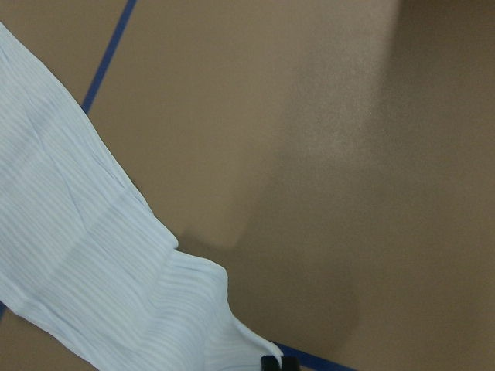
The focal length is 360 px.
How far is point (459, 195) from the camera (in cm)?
28.8
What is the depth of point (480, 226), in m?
0.281
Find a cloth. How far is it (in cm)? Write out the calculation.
Pixel: (93, 270)
Endpoints: (8, 305), (138, 191)
Size in the image = sqrt((138 - 8)**2 + (305 - 191)**2) = 173 px
True size ~ 14.2 cm
Depth = focal length * true size / size in the image = 360 * 14.2 / 173 = 29.5 cm
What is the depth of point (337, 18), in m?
0.336
